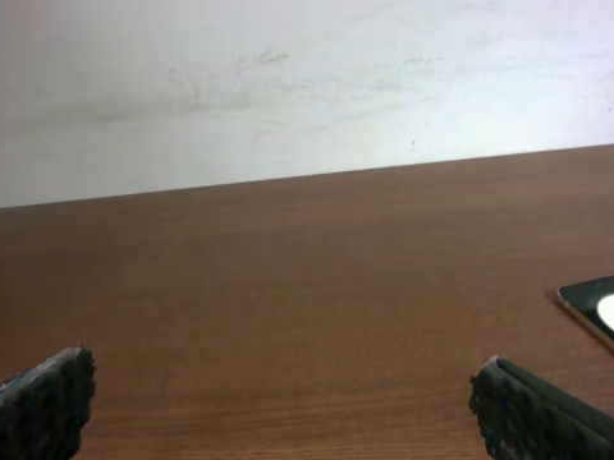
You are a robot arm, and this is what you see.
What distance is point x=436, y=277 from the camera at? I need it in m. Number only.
0.382
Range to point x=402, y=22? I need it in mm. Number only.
521
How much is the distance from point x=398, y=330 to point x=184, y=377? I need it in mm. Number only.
169
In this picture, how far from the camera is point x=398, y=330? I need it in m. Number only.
0.330
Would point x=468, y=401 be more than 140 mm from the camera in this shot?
Yep.
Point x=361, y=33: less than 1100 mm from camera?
Yep.
